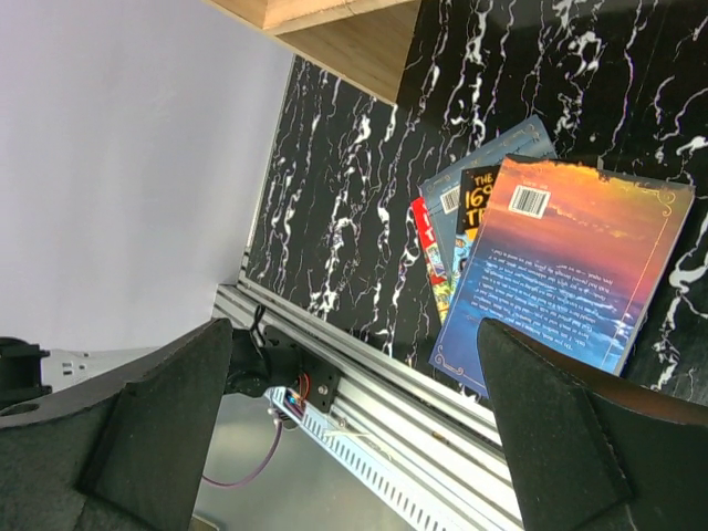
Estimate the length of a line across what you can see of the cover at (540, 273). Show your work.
Real span ≈ 14.3 cm
Edges: (473, 248), (644, 312)
Apparent span = √((644 − 473)² + (312 − 248)²) = 183 px
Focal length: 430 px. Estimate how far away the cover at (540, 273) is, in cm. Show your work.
Distance from the camera = focal length × real span ÷ apparent span = 430 × 14.3 ÷ 183 = 33.6 cm
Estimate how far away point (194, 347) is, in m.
0.116
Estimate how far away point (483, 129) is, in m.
0.494
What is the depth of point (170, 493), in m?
0.102
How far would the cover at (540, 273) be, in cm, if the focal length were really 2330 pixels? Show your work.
Distance from the camera = focal length × real span ÷ apparent span = 2330 × 14.3 ÷ 183 = 182.1 cm
